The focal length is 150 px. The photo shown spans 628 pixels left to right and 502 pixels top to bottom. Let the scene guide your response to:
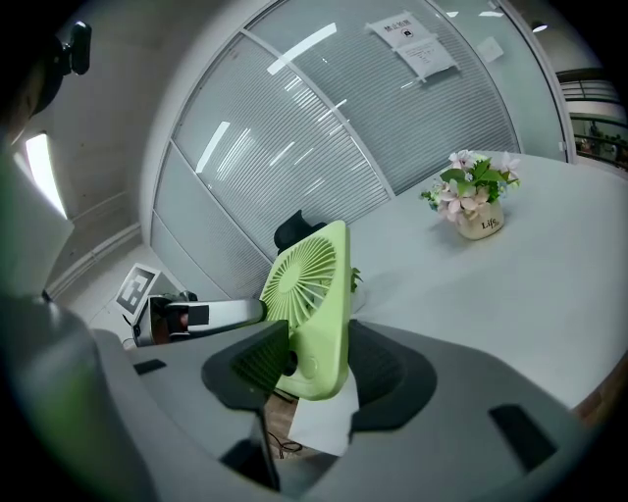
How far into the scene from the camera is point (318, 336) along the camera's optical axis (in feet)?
0.340

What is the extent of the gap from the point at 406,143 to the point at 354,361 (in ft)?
3.262

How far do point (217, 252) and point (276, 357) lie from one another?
170.4cm

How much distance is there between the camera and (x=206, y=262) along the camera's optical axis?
1.576 meters

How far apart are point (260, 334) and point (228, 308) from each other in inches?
2.38

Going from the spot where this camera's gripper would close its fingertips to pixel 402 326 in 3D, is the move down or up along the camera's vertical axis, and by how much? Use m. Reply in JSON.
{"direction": "down", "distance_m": 0.100}

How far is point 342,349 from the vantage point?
9.4 centimetres

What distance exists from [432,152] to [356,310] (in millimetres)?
943

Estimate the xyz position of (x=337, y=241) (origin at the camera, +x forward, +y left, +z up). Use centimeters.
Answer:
(13.5, -1.9, 0.8)

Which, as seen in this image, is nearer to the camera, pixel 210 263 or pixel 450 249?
pixel 450 249

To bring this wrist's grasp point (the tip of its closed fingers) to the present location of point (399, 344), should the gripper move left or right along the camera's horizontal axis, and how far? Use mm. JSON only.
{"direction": "right", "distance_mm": 49}

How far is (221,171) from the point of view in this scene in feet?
3.114

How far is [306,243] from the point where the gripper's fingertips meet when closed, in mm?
79

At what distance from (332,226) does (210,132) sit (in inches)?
53.38

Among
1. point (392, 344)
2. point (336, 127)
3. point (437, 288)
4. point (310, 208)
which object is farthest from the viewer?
point (310, 208)

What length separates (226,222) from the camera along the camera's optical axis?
3.922ft

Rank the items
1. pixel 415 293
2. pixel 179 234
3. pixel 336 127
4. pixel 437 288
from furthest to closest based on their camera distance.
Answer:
pixel 179 234 > pixel 336 127 > pixel 415 293 > pixel 437 288

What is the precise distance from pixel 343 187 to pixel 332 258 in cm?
84.1

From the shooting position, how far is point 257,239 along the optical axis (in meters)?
1.210

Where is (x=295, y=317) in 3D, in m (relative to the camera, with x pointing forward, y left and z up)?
(0.121, 0.018, -0.058)

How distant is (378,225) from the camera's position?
0.656m

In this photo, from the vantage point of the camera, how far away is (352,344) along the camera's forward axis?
95 millimetres

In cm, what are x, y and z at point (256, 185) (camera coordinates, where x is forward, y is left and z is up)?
(96.5, 42.8, 45.9)

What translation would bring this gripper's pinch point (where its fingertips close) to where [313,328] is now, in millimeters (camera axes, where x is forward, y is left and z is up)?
(2, -4, -9)

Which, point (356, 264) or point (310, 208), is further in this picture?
point (310, 208)

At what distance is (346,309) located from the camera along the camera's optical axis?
0.106 meters
